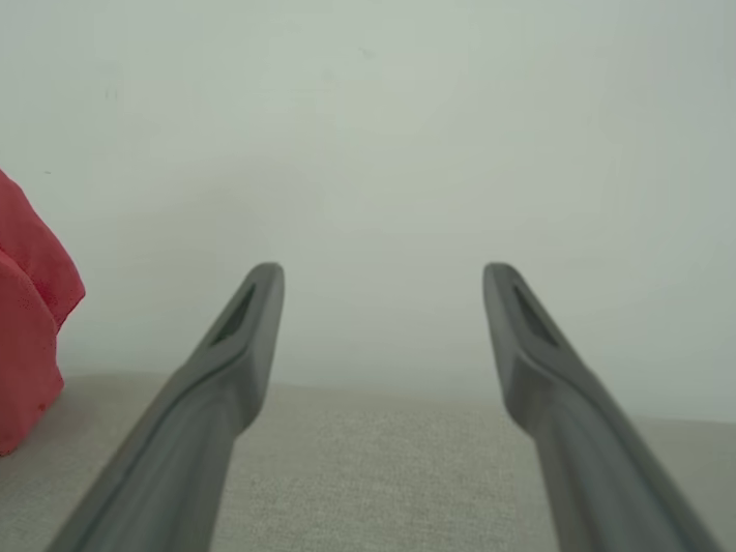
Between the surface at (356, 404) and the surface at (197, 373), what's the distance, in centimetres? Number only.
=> 36
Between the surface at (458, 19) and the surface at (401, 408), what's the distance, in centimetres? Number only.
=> 38
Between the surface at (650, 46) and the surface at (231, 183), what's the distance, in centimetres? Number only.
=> 46
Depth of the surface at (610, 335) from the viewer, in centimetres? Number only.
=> 56
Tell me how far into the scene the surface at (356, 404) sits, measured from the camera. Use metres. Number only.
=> 0.43
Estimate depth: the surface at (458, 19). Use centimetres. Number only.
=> 49
